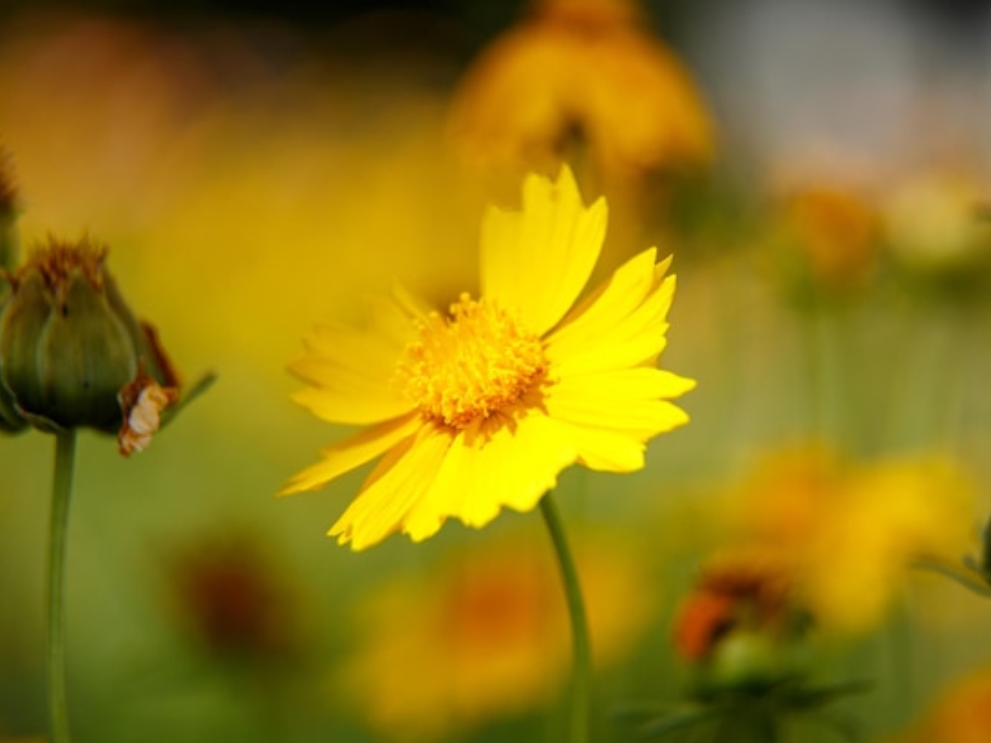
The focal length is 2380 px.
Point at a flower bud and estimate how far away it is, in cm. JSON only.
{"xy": [73, 351], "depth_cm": 24.4}
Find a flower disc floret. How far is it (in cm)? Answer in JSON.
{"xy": [471, 364], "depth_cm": 25.9}
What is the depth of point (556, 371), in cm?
25.6
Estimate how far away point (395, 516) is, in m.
0.241
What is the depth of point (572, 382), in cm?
25.2
